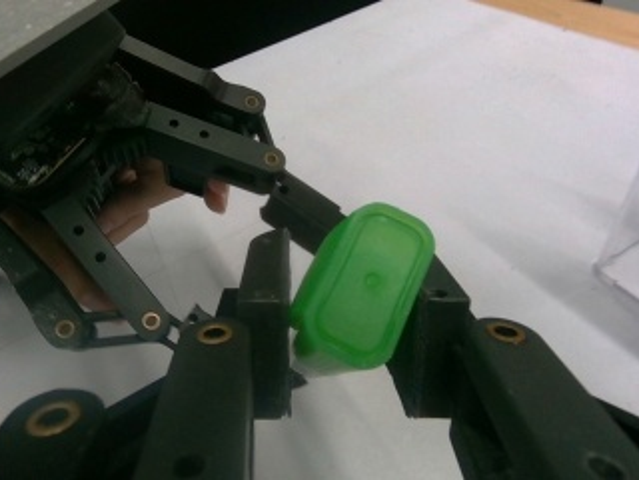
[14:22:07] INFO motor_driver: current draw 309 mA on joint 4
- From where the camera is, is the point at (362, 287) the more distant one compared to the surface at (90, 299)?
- nope
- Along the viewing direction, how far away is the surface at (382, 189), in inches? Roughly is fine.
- 11 in
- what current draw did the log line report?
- 309 mA
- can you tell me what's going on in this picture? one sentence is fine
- two dark robotic grippers are meeting around a small green plastic object over a white surface, with someone's hand behind one of them.
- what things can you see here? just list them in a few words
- robot grippers, green plastic container, a hand, white table
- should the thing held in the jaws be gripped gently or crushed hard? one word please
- gently
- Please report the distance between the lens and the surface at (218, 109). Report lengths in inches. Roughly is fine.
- 6 in
